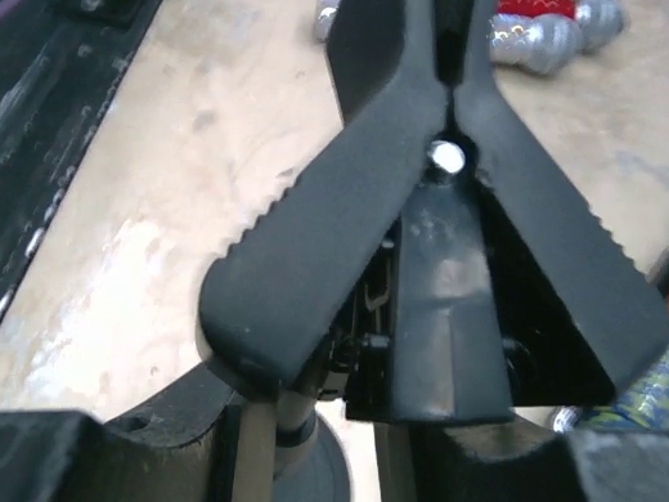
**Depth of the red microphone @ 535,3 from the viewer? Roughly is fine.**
51 centimetres

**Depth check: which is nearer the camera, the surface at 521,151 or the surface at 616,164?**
The surface at 521,151

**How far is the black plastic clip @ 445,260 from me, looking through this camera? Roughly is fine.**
7 centimetres

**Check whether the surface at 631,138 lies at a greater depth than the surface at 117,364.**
Yes

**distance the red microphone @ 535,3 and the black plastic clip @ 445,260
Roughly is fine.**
53 centimetres

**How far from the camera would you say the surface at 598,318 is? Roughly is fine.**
7 centimetres

